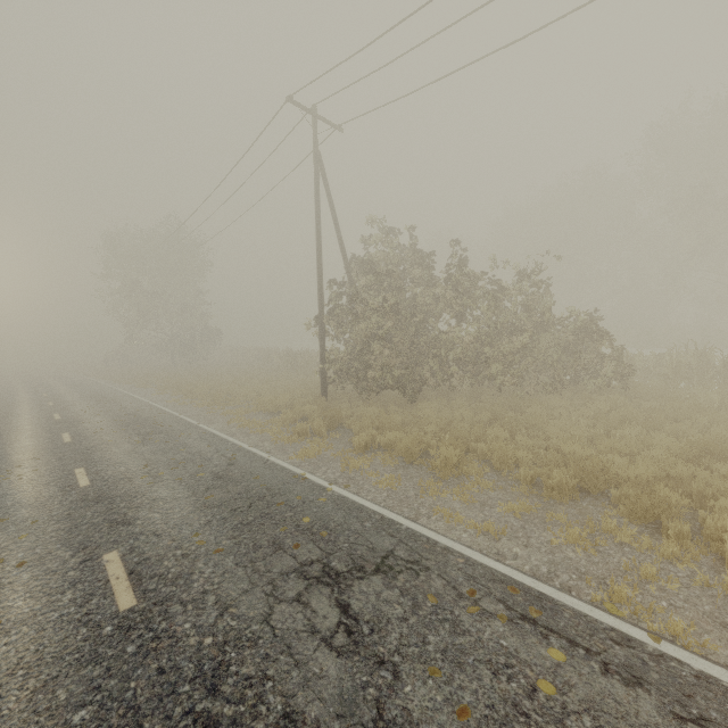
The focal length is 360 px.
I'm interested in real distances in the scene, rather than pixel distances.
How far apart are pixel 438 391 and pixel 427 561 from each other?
37.5 feet

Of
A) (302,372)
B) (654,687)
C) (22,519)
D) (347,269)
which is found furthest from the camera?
(302,372)

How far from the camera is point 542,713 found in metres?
2.86

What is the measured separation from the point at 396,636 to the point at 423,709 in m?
0.73

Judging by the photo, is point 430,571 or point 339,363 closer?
point 430,571

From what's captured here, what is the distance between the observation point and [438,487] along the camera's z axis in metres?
7.32

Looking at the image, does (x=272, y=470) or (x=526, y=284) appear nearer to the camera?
(x=272, y=470)

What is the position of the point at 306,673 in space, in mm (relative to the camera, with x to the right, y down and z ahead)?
(-518, 2794, 3281)

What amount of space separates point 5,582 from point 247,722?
432cm

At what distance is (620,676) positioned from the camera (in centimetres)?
314

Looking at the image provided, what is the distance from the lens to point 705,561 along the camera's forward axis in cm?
473

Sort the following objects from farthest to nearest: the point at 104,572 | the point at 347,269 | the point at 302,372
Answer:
the point at 302,372 > the point at 347,269 > the point at 104,572

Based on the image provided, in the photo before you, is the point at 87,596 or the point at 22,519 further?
the point at 22,519

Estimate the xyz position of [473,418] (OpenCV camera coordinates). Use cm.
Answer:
(333, 164, 1105)

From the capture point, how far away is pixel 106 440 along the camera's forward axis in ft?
37.5

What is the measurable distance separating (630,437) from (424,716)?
8.55 metres

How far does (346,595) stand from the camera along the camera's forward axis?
4230 millimetres

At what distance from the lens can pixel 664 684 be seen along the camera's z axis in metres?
3.06

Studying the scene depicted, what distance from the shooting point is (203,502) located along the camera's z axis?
22.3ft

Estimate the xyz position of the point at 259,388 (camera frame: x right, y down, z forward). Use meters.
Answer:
(-5.53, 1.30, 19.34)
